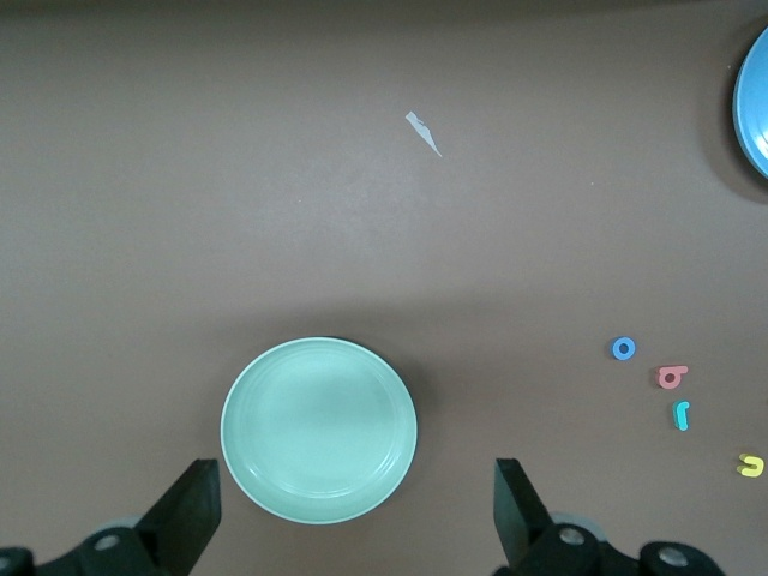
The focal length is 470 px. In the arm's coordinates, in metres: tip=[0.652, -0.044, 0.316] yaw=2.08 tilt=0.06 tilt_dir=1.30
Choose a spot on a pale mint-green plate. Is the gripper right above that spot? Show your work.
Pale mint-green plate: at (318, 417)
Spot straight below the gripper: (365, 313)
Gap right in the picture ≈ -0.052 m
Gap up in the picture ≈ -0.108 m
Picture right, in the arm's axes = (cos(yaw), sin(yaw)) = (cos(2.08), sin(2.08)) = (-0.487, 0.873)
Picture up, in the arm's axes = (-sin(yaw), cos(yaw)) = (-0.873, -0.487)
Move = gap right · picture right + gap up · picture up = -0.052 · (-0.487, 0.873) + (-0.108) · (-0.873, -0.487) = (0.120, 0.007) m
Target = tip + move = (0.652, -0.044) + (0.120, 0.007) = (0.772, -0.037) m
Length of the move = √(0.120² + 0.007²) = 0.120 m
Lined up (within 0.02 m)? 0.120 ≥ 0.02, so no
